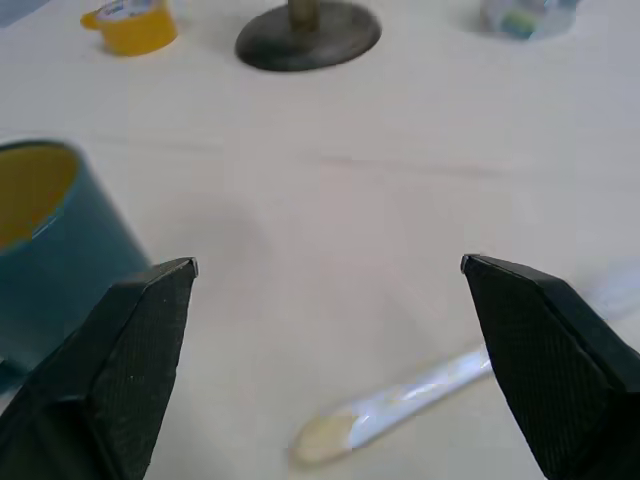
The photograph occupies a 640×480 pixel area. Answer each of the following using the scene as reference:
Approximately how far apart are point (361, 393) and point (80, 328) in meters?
0.128

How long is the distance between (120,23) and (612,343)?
0.476 metres

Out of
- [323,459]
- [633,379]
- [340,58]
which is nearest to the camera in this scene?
[633,379]

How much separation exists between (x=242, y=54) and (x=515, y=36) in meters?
0.258

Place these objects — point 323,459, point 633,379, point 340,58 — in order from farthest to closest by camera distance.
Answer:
point 340,58 > point 323,459 > point 633,379

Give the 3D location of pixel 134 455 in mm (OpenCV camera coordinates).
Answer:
(-31, 37, 67)

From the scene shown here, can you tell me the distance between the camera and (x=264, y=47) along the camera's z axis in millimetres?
384

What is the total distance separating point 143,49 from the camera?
42.1 centimetres

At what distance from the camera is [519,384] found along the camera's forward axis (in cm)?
7.8

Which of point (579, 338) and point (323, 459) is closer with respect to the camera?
point (579, 338)

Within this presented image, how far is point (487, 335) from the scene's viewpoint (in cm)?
9.3

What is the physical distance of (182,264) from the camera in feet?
0.323

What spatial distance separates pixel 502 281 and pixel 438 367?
9.7 centimetres

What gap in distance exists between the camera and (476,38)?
0.369 meters

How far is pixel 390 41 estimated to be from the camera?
383 mm

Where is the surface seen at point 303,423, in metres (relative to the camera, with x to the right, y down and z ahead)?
(-0.005, 0.076, 0.162)

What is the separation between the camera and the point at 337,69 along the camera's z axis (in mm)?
361

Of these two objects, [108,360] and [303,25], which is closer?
[108,360]

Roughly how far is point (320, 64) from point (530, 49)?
18.8 centimetres

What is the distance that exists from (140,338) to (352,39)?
0.386 m

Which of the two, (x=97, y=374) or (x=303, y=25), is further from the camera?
(x=303, y=25)

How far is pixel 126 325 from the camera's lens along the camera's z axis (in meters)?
0.064

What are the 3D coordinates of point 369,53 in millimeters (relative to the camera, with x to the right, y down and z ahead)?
(52, -176, 372)
